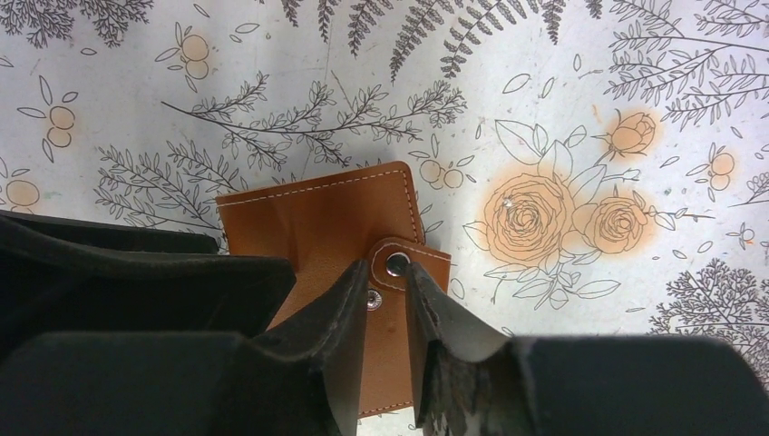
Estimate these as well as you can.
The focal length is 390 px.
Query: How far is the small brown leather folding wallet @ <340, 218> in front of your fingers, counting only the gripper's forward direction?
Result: That'd be 16 millimetres.
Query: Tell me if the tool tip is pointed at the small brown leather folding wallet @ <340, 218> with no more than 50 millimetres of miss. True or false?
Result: True.
